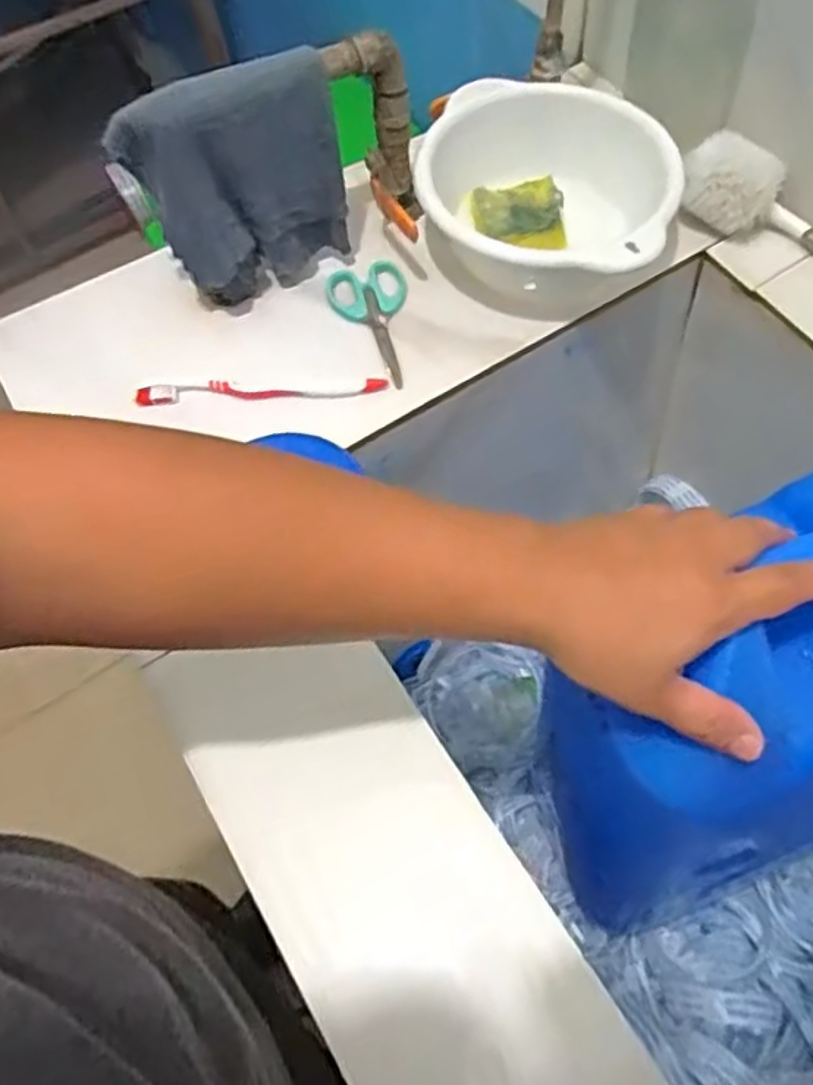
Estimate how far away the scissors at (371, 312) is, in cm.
65.7
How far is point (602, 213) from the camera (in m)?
0.623
